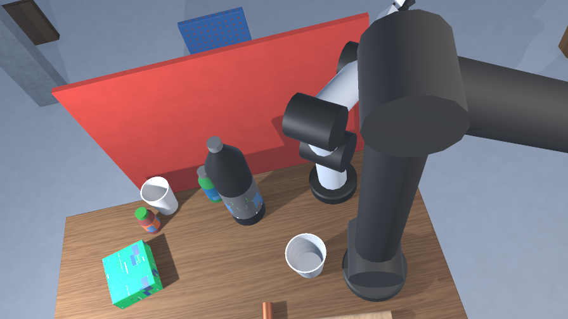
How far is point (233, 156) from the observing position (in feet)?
3.05

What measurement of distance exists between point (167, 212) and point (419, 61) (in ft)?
2.89

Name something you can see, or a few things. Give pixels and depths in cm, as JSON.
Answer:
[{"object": "bottle", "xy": [148, 220], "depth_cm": 110.9}, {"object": "cup", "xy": [156, 192], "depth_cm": 117.3}]

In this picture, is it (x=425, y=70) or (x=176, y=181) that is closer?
(x=425, y=70)

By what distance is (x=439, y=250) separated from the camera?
1.02m

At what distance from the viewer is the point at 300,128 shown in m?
0.85

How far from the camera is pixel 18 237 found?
2364mm

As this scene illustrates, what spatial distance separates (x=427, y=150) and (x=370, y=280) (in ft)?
1.55

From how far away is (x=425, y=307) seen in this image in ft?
3.15

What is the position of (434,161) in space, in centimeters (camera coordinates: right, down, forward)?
(73.7, 0.8, 220.7)

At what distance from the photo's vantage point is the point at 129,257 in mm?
1081

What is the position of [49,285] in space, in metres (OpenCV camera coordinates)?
(-1.137, 0.611, 2.189)

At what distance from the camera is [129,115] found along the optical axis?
1.46 m

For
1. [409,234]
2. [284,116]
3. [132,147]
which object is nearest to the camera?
[284,116]

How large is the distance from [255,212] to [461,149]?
1.48m

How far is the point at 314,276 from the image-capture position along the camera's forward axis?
103.2cm

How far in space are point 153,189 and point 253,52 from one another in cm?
49.0

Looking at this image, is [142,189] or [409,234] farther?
[142,189]
